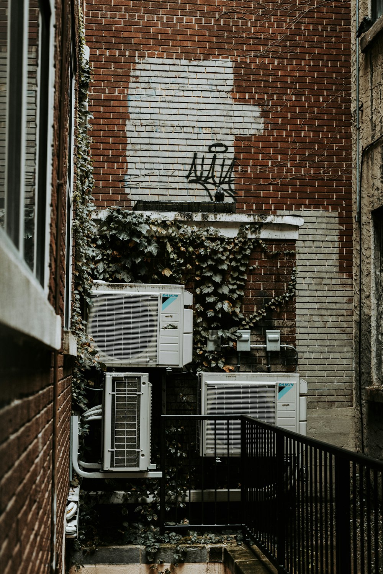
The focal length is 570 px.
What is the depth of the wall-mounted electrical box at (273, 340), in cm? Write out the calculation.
Edges: (273, 330), (273, 351)
True span ~ 25.4 cm
Apparent span = 351 - 330 = 21 px
Distance = focal length * true span / apparent span = 570 * 25.4 / 21 = 689.4 cm
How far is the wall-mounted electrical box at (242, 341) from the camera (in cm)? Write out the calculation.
Edges: (243, 329), (243, 351)
True span ~ 26.0 cm
Apparent span = 351 - 329 = 22 px
Distance = focal length * true span / apparent span = 570 * 26.0 / 22 = 673.6 cm
